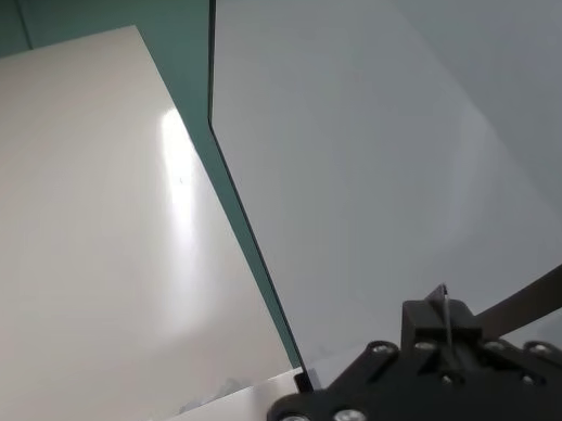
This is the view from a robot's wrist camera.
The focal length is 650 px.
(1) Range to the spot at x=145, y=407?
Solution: 1.273 m
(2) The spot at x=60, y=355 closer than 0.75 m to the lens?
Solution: no
